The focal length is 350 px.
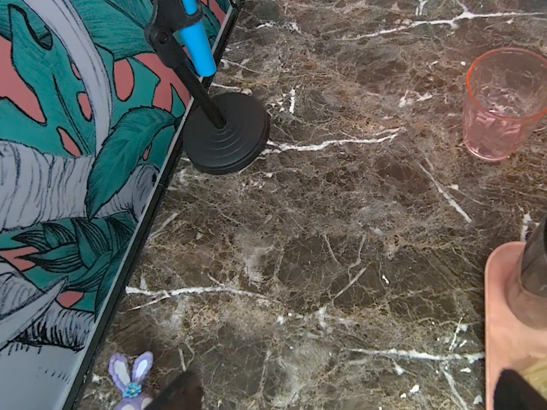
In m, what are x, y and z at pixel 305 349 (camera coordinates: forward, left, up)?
(0.352, -0.035, -0.133)

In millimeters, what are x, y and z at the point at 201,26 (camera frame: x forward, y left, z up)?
(367, 69, 168)

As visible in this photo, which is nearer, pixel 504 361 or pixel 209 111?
pixel 504 361

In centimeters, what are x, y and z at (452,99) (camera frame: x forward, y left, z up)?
(40.5, -22.7, 12.6)

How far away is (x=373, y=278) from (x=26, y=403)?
1.248ft

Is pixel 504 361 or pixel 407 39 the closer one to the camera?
pixel 504 361

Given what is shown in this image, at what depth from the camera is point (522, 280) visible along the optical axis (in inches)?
9.51

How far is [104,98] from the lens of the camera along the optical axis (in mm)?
454

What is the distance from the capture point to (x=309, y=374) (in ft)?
1.122

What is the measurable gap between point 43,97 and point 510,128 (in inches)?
17.83

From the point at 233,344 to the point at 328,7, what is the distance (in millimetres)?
466

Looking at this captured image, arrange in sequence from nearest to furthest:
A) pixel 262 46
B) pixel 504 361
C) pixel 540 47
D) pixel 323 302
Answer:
1. pixel 504 361
2. pixel 323 302
3. pixel 540 47
4. pixel 262 46

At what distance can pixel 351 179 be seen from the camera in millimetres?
407

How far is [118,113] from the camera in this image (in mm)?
475

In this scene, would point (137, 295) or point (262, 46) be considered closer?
point (137, 295)

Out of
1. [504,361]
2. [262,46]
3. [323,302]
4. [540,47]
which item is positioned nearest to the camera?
[504,361]

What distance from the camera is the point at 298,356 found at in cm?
35.2

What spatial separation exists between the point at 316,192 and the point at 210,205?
131mm

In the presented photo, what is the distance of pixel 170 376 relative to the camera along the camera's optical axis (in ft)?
1.268

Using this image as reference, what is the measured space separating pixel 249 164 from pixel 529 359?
0.359 m

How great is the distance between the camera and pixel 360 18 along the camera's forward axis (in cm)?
50.2

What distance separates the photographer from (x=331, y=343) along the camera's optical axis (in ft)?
1.135

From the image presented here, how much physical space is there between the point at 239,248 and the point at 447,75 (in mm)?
333
